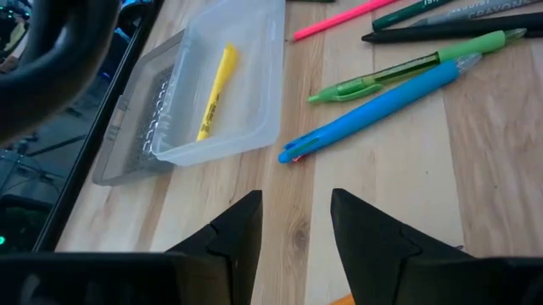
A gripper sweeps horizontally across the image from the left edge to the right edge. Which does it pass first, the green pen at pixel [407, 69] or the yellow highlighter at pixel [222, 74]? The yellow highlighter
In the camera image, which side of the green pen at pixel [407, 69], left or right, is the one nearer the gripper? Left
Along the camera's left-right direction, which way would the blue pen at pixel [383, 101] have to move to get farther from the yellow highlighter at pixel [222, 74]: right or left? Right
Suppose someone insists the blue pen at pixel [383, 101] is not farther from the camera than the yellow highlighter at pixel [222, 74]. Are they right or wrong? Right
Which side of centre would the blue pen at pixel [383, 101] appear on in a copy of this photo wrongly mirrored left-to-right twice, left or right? Right
